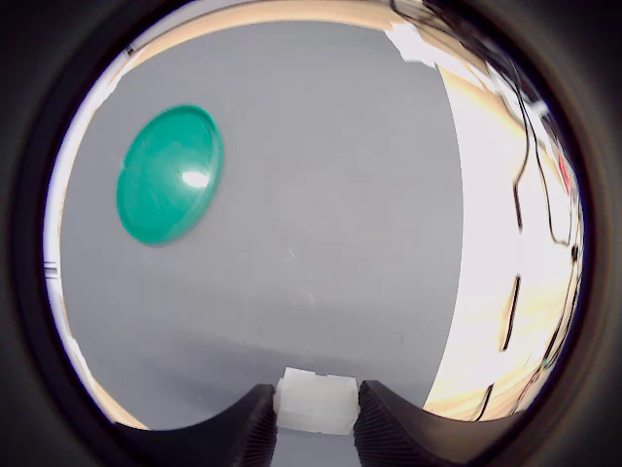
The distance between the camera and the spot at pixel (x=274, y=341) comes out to 13.2 cm.
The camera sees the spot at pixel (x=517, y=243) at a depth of 13.5 cm.
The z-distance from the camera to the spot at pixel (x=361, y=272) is 13.4 cm.
